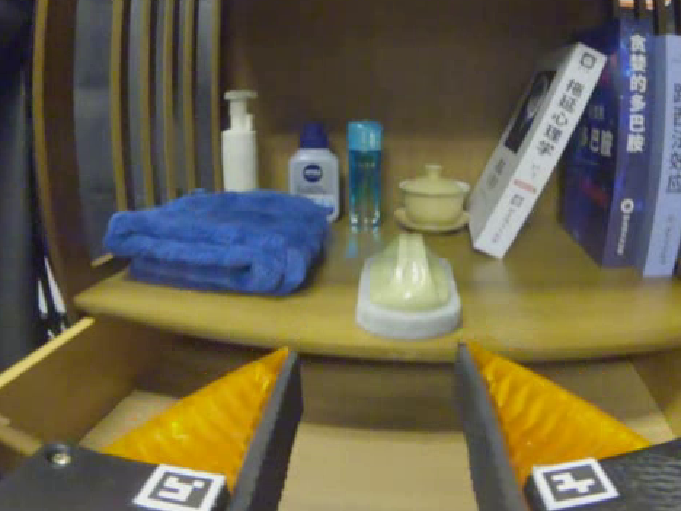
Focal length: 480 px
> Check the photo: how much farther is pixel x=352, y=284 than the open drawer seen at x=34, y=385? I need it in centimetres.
11.2 cm
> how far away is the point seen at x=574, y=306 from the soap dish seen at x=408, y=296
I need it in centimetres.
14.3 cm
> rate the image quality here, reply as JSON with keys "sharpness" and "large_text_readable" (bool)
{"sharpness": "slightly soft", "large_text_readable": true}
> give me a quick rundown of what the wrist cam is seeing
Two orange-padded gripper jaws are in the foreground, in front of a wooden shelf with an open drawer beneath it. On the shelf are a folded blue towel, some bottles, a lidded cup on a saucer, a pale yellow item on a light-coloured dish, and a few books with Chinese titles on the right.
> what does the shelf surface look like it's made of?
It looks like varnished wood.
